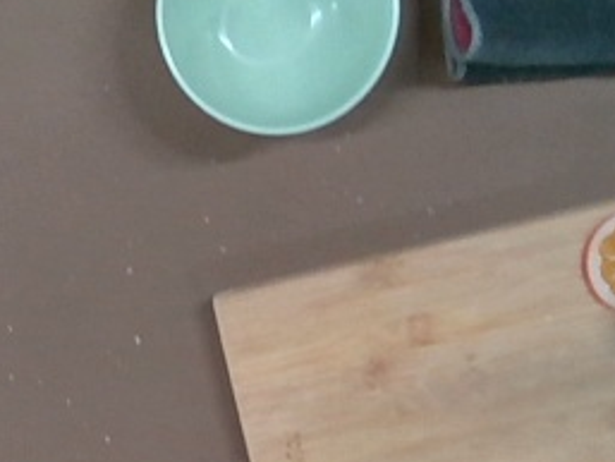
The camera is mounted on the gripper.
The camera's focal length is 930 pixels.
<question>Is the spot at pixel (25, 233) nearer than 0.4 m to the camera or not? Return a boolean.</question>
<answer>false</answer>
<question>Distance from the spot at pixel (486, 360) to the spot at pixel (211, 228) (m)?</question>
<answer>0.173 m</answer>
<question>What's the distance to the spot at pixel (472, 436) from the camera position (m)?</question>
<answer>0.553 m</answer>
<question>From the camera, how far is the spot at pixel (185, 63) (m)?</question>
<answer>0.483 m</answer>
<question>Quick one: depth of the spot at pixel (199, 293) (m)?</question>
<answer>0.532 m</answer>
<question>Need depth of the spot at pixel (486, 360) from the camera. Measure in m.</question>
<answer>0.548 m</answer>
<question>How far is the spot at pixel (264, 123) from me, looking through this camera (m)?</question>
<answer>0.486 m</answer>
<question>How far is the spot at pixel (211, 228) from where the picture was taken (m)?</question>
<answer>0.529 m</answer>
